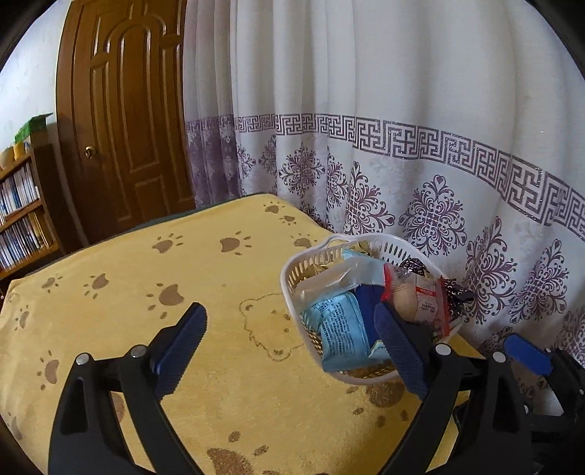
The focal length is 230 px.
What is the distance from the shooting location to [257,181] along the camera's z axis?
688 millimetres

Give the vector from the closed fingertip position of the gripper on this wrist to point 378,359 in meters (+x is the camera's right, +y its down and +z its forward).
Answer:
(0.067, 0.055, 0.013)

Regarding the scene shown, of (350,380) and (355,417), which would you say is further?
(355,417)

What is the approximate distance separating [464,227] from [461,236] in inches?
0.64

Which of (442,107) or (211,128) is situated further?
(211,128)

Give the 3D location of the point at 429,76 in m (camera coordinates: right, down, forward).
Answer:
(0.191, -0.226, 0.201)

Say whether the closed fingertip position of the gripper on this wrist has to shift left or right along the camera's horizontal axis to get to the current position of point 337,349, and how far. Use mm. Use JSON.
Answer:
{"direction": "right", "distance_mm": 34}

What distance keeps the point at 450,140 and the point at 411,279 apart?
0.233 meters

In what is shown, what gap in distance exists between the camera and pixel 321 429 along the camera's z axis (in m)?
0.148

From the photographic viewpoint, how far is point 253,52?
461 mm

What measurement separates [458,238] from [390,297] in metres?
0.220

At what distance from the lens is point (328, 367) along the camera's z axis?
0.453 ft

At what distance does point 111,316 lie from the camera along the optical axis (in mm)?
234

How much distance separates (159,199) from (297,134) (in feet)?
3.369

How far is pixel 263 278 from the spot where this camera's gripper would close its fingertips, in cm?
18.8

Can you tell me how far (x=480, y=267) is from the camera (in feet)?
0.624

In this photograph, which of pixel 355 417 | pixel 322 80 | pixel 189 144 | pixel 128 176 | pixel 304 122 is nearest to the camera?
pixel 355 417

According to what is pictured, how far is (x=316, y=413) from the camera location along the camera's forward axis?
0.162 m

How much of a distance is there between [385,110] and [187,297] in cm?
36.7

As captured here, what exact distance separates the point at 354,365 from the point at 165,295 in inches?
10.44

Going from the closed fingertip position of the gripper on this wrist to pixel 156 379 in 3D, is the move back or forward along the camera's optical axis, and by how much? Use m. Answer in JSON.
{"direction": "back", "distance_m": 0.072}

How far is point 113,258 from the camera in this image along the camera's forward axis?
338mm

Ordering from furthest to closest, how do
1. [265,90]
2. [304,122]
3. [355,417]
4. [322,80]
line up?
[265,90] > [304,122] > [322,80] > [355,417]

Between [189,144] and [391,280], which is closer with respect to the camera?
[391,280]

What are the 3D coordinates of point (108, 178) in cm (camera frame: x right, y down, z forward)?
(-101.0, -34.6, 91.1)

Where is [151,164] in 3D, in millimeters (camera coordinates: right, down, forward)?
(-770, -425, 1027)

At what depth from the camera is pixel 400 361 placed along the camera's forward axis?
7.5 cm
